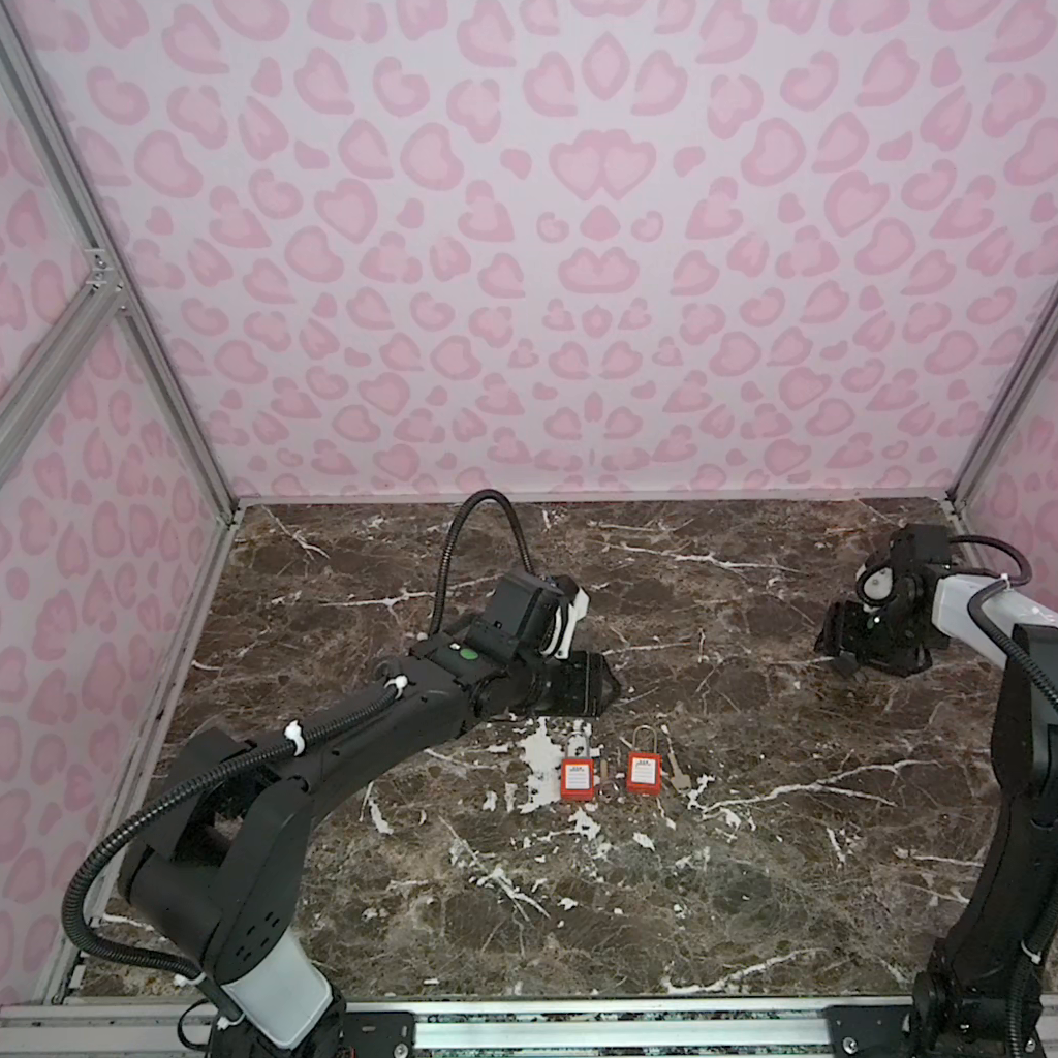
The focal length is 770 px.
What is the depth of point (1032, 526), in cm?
111.3
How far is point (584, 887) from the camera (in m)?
0.85
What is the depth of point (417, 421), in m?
1.15
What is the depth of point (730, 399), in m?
1.13
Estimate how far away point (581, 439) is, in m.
1.19
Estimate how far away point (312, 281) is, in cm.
98.7
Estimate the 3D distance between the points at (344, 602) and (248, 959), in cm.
66.9
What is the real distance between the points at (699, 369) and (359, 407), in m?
0.50
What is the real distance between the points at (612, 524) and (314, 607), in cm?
45.9
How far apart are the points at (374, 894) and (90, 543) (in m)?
0.54
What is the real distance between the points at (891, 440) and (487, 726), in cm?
75.5
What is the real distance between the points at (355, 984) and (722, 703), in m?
0.53
